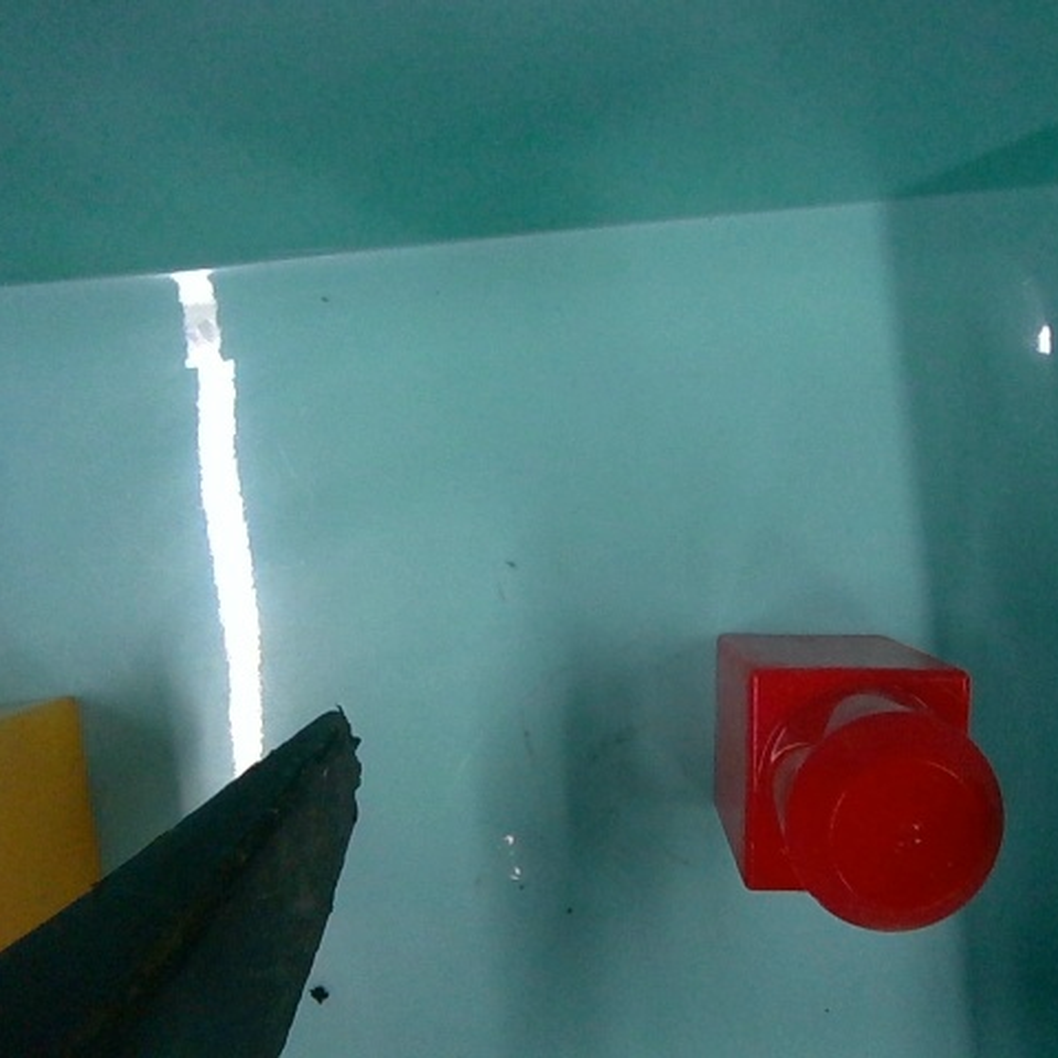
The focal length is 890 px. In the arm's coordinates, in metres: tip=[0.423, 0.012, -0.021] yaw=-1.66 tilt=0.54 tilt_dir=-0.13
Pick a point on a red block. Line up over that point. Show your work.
Red block: pixel (851, 761)
Where the gripper would land: (689, 682)
Gap right in the picture ~ 0.015 m
Gap up in the picture ~ -0.001 m
Picture right, in the arm's axes = (cos(yaw), sin(yaw)) = (cos(-1.66), sin(-1.66)) = (-0.089, -0.996)
Picture up, in the arm's axes = (-sin(yaw), cos(yaw)) = (0.996, -0.089)
Move = gap right * picture right + gap up * picture up = 0.015 * (-0.089, -0.996) + (-0.001) * (0.996, -0.089) = (-0.002, -0.015) m
New position = tip + move = (0.423, 0.012) + (-0.002, -0.015) = (0.421, -0.003) m
Distance to move = sqrt((-0.002)**2 + (-0.015)**2) = 0.015 m
Lined up before moving (within 0.02 m)? 0.015 < 0.02, so yes
